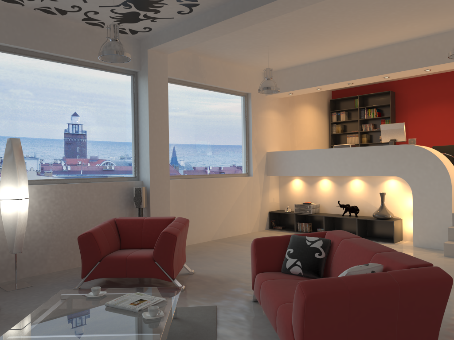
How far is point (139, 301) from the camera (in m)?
3.139
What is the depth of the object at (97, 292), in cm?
338.4
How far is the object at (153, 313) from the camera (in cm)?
287.6
